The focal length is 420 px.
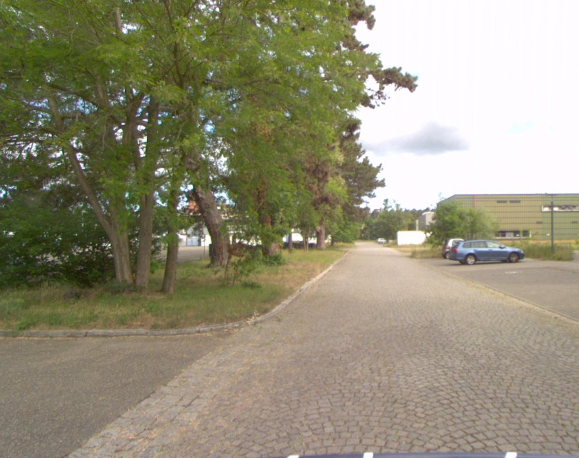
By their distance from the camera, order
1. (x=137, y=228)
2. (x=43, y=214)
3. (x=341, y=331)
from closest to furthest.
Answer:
(x=341, y=331)
(x=137, y=228)
(x=43, y=214)

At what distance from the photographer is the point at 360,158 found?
154ft

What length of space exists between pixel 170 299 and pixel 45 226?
11.0ft

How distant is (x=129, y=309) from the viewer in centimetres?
968

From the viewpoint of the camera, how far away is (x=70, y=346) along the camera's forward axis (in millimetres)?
7677

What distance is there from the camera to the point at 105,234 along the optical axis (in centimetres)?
1057

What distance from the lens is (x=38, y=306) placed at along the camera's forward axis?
9961mm

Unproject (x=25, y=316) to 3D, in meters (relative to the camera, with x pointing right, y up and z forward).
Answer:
(-4.84, -1.70, 9.15)

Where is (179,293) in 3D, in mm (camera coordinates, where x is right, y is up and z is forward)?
(-2945, -1852, 12821)

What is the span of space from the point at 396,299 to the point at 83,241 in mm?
7667

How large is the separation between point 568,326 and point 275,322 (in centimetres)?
601

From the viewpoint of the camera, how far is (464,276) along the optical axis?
17785 mm

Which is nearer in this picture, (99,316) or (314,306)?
(99,316)

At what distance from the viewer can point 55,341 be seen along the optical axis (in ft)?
25.6

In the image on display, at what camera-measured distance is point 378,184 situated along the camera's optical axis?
43727 millimetres

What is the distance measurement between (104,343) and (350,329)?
411 centimetres

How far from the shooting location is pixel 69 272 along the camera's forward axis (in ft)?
42.5

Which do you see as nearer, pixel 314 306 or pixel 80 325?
pixel 80 325

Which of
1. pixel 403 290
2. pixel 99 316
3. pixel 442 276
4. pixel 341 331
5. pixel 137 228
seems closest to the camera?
pixel 341 331

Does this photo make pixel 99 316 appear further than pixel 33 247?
No

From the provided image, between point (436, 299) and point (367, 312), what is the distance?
8.61ft

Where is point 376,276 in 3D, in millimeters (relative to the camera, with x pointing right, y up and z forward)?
(3911, -2078, 17971)

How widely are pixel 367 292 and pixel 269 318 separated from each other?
14.9 ft
